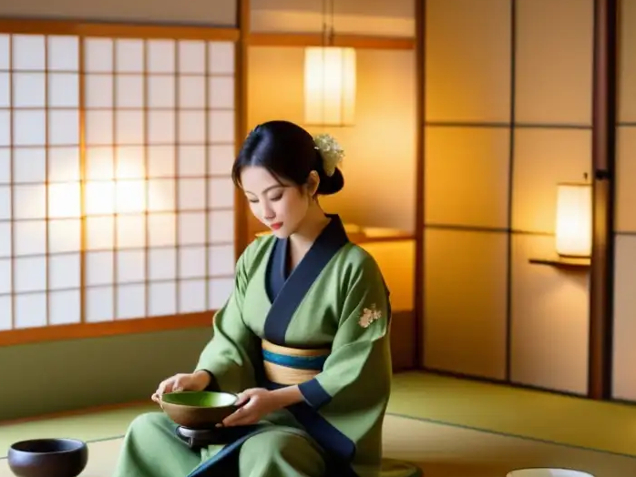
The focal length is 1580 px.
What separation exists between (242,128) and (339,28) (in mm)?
815

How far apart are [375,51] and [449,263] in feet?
3.69

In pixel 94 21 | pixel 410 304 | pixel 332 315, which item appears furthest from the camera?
pixel 410 304

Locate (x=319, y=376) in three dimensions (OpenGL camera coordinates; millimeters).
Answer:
(4, -449, -5133)

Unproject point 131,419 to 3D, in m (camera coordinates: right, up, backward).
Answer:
(-0.78, -0.76, -6.62)

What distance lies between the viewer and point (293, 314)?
5282mm

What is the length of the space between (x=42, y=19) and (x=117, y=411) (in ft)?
5.59

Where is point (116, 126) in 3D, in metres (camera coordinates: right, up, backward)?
(-0.89, 0.49, -6.97)

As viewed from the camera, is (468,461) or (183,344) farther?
(183,344)

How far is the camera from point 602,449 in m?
6.00

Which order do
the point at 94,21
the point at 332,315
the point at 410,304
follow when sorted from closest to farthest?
1. the point at 332,315
2. the point at 94,21
3. the point at 410,304

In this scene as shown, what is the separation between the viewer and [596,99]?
7.14 metres

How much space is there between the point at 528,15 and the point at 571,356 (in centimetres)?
161

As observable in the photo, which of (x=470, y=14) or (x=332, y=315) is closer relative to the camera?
(x=332, y=315)

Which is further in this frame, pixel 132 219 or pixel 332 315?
pixel 132 219

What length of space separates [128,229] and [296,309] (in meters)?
1.96

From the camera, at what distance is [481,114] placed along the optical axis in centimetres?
769

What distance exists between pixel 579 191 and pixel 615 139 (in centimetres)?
29

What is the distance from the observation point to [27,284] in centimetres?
676

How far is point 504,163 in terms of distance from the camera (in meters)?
7.59

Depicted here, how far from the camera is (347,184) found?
807 centimetres

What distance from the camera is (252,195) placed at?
17.1 feet

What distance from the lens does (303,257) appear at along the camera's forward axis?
17.6 feet
